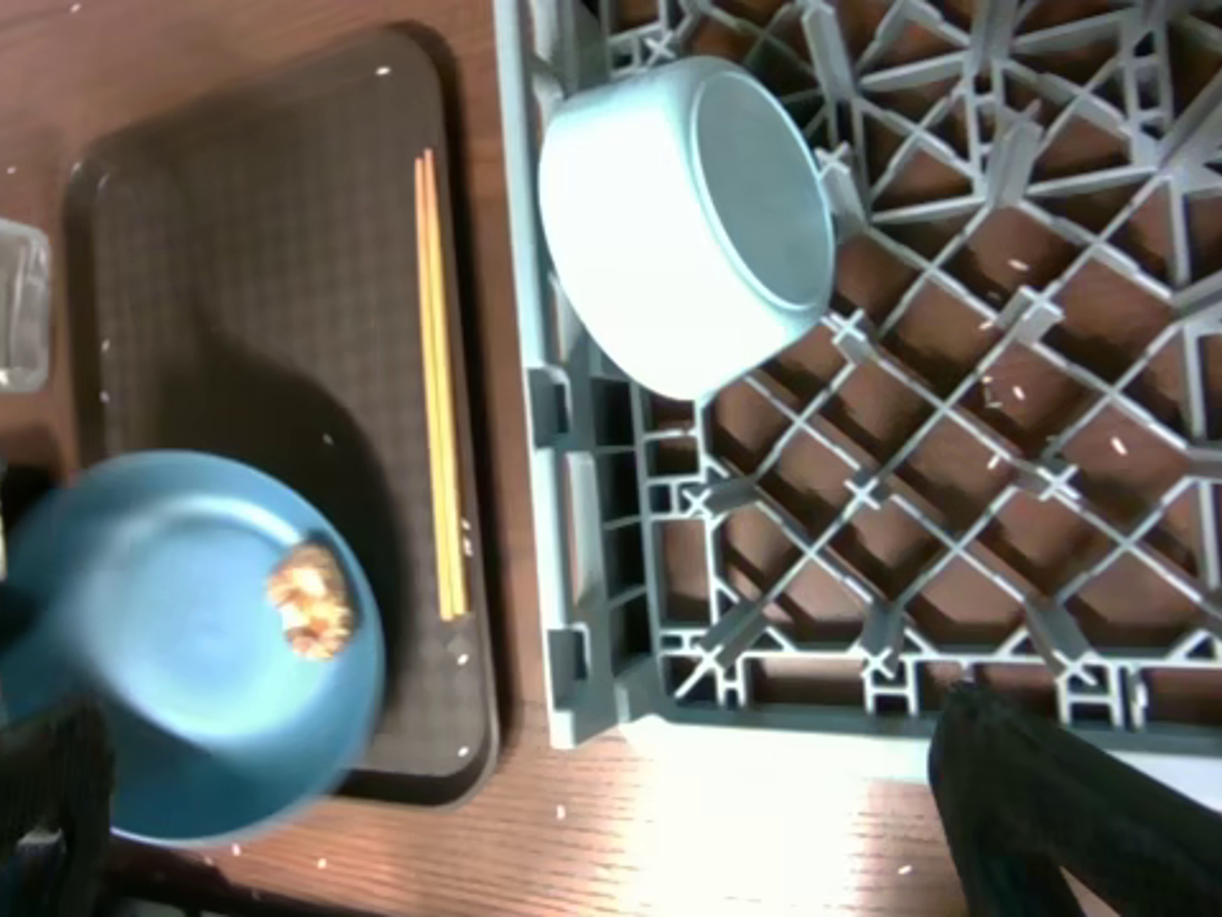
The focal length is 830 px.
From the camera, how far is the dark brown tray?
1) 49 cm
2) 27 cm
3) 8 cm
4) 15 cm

1

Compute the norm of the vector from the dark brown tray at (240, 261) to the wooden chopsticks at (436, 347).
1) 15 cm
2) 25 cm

1

